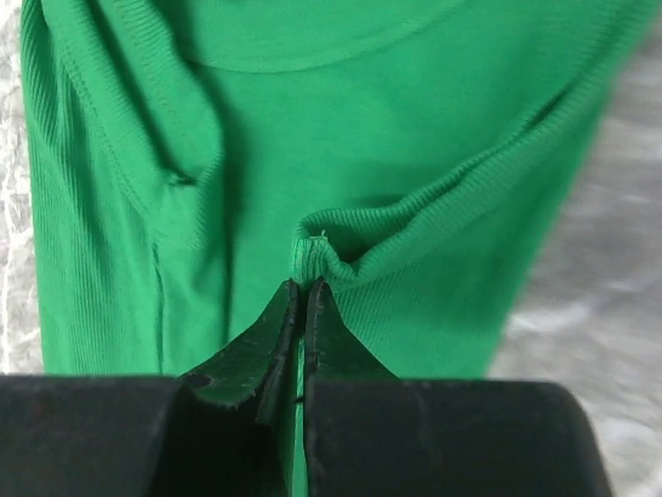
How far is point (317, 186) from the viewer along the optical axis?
0.567 feet

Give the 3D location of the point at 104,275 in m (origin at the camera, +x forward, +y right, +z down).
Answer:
(0.207, -0.099, 0.012)

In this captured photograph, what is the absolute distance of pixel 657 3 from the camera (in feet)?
0.415

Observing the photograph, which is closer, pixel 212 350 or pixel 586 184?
pixel 586 184

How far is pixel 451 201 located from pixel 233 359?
0.304 ft

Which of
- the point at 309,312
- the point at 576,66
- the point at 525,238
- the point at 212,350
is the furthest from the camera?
the point at 212,350

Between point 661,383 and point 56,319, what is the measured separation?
250 mm

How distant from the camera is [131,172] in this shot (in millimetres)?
181

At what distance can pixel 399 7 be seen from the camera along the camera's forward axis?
0.472ft

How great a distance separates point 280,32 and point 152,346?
0.141 meters

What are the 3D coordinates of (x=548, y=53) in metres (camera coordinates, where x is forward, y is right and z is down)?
(0.138, 0.064, -0.057)

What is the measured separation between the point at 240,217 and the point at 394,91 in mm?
75

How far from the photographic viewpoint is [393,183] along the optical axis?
16.5 cm

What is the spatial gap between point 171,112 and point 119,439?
0.160m

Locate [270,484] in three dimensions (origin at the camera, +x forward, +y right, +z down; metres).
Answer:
(0.069, -0.009, 0.034)

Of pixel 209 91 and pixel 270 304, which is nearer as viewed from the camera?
pixel 270 304

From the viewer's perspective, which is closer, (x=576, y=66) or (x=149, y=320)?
(x=576, y=66)

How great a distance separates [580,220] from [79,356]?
0.723 feet

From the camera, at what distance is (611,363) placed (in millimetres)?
168

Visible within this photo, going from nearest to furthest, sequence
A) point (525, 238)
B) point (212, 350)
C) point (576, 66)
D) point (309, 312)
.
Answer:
1. point (309, 312)
2. point (576, 66)
3. point (525, 238)
4. point (212, 350)

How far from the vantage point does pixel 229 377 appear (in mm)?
76

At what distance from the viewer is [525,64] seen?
0.465ft

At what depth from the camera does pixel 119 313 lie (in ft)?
0.698
